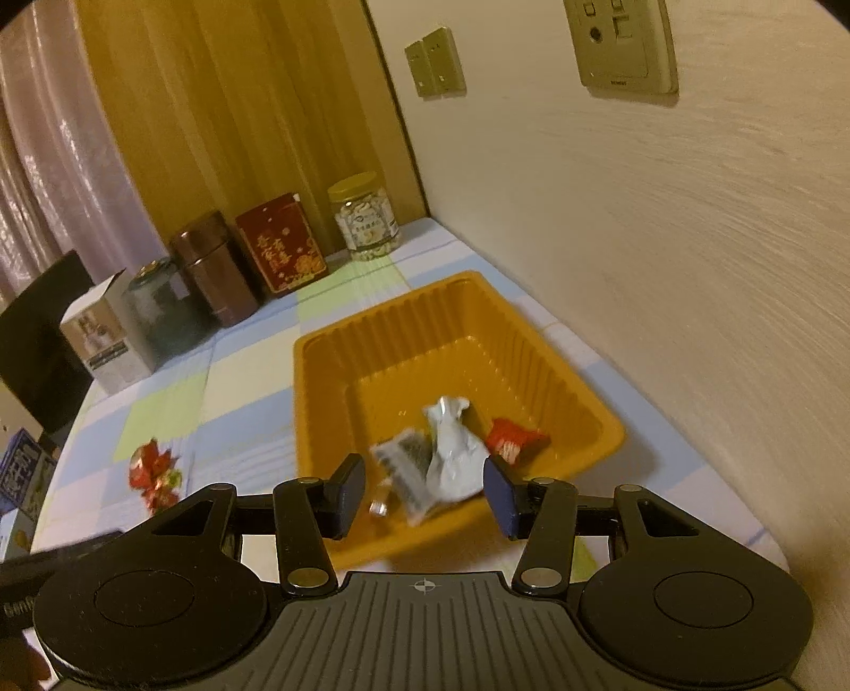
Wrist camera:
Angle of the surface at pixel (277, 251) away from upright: 1°
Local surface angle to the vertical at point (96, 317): 0°
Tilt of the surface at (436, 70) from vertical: 2°
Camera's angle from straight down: 53°
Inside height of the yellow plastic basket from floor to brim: 6.5 cm
